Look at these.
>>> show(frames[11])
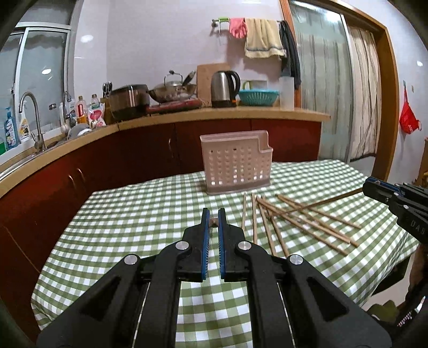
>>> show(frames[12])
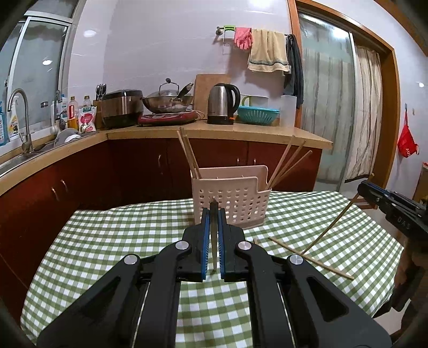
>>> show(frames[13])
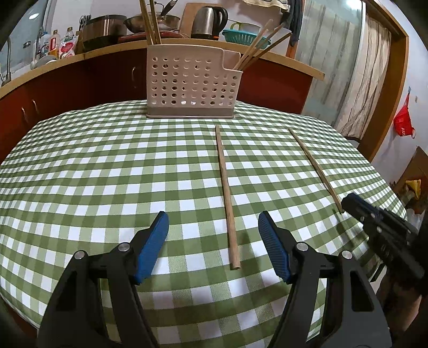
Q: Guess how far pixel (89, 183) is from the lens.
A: 0.154 metres
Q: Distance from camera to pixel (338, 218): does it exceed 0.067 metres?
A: Yes
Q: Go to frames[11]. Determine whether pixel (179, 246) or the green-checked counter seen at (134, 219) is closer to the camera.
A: Pixel (179, 246)
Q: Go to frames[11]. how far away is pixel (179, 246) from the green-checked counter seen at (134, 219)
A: 0.329 metres
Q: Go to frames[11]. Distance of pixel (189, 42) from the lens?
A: 1.014 metres
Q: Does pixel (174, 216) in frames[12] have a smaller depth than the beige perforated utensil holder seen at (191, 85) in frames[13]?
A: No
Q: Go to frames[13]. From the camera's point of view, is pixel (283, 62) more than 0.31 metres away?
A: Yes
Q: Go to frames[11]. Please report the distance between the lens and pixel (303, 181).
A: 0.454 metres
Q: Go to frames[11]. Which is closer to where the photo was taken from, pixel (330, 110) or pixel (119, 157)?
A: Pixel (119, 157)
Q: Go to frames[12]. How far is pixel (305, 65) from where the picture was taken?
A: 1.143 metres
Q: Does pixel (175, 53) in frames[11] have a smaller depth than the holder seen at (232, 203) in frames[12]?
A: No
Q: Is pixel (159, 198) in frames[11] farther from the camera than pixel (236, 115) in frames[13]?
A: Yes
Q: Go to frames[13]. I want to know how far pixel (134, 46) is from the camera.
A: 0.471 metres
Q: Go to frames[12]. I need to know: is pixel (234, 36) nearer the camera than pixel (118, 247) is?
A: No
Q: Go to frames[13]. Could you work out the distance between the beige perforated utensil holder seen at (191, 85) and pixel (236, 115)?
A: 0.129 metres
